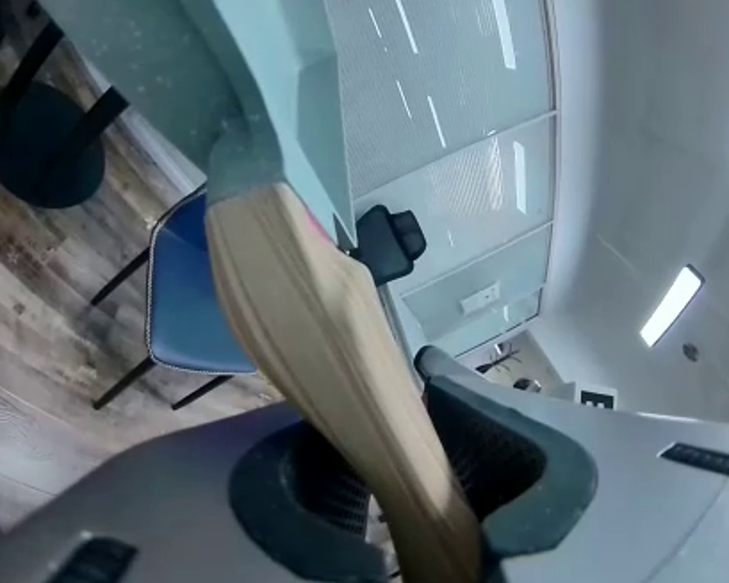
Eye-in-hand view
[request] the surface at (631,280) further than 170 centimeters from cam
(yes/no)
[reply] Yes.
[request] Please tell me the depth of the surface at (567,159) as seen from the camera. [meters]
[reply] 1.599 meters.
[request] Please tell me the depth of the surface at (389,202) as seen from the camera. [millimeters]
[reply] 1643 millimeters.
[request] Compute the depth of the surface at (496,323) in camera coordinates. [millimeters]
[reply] 3356 millimeters.
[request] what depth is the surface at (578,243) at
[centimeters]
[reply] 244.1 centimeters.
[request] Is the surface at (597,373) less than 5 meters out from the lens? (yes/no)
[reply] Yes.
